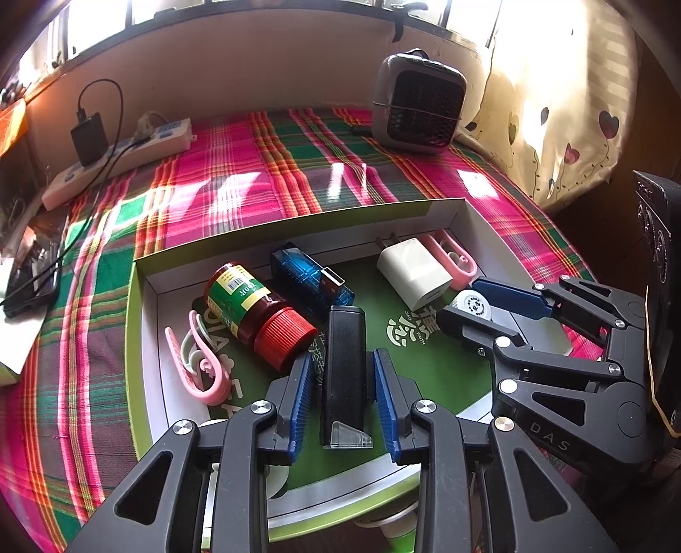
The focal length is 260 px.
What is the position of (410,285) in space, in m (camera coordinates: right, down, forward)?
(0.041, -0.002, 0.149)

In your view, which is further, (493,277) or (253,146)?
(253,146)

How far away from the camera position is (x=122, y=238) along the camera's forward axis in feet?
0.537

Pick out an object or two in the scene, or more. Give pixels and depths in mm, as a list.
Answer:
- black case (344, 366): 105 mm

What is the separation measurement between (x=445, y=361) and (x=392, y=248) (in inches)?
3.03

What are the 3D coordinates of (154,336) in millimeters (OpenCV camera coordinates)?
(-107, 27, 122)

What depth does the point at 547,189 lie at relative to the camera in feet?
1.222

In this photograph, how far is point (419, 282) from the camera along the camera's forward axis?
0.148m

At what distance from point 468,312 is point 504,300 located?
0.033m

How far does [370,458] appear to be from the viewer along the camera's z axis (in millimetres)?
107

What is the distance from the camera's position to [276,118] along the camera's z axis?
1.096 feet

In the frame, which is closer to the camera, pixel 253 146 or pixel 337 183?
pixel 337 183

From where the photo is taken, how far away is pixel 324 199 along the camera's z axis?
0.711 ft

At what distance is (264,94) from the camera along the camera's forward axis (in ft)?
1.085

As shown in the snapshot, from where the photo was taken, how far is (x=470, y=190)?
274 millimetres

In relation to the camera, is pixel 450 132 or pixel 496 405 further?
pixel 450 132

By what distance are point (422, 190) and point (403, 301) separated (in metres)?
0.149

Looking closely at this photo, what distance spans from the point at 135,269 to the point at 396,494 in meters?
0.164
